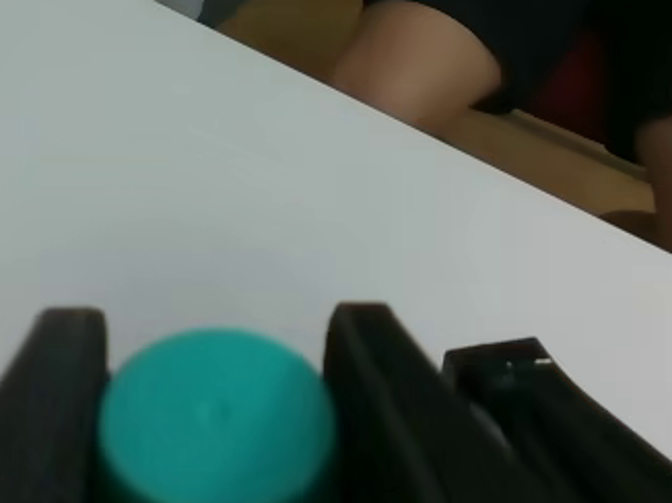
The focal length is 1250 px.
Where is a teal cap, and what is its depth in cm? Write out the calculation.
Location: (219, 419)
Opposite edges: (99, 454), (334, 454)
Size in the image = 334 - 99 = 235 px
Actual size: about 1.9 cm
Depth = focal length * actual size / size in the image = 1250 * 1.9 / 235 = 10.1 cm
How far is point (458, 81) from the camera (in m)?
1.039
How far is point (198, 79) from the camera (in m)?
0.670
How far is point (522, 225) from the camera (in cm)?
62.0
